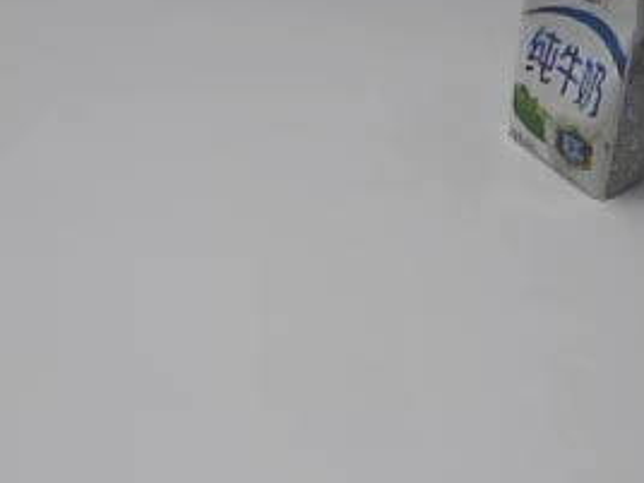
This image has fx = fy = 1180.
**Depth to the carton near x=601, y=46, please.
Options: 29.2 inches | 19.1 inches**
19.1 inches

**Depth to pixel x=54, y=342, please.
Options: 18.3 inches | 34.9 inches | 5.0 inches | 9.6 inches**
18.3 inches

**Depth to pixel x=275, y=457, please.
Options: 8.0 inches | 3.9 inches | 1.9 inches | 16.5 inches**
16.5 inches

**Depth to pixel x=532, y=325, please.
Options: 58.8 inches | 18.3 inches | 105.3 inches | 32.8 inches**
18.3 inches

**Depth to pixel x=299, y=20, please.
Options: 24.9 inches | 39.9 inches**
24.9 inches

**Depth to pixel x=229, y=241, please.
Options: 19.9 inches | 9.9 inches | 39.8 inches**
19.9 inches

